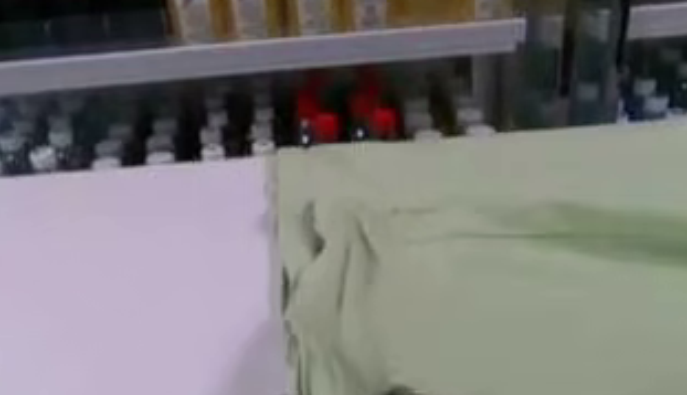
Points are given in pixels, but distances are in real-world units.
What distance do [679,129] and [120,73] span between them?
690mm

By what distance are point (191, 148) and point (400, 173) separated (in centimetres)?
75.2

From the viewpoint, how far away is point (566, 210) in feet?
1.069

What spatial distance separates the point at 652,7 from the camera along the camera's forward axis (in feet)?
3.072

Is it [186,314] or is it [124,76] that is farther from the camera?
[124,76]

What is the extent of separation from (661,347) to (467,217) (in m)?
0.103

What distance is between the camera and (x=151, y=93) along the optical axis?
118.0 cm

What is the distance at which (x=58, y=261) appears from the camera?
32.3 centimetres

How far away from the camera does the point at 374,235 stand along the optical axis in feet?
1.052

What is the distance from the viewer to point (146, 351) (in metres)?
0.267

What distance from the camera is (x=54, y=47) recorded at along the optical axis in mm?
921

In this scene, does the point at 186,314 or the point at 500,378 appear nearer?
the point at 500,378

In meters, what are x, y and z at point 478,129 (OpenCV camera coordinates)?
(0.183, -0.092, 1.025)

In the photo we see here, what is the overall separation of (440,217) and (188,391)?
14.2 centimetres

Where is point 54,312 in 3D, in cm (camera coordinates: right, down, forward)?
(-11.9, 4.7, 29.0)

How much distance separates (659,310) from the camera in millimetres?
285

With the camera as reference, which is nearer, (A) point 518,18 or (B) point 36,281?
(B) point 36,281

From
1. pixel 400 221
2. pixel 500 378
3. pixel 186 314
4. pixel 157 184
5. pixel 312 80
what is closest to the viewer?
pixel 500 378

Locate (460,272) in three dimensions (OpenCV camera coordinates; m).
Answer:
(0.047, 0.031, 0.300)

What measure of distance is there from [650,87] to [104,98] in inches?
33.06

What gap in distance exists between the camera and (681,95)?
3.617 ft

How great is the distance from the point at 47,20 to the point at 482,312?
805 mm

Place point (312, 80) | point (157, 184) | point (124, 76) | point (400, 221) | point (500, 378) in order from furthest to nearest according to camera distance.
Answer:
point (312, 80)
point (124, 76)
point (157, 184)
point (400, 221)
point (500, 378)
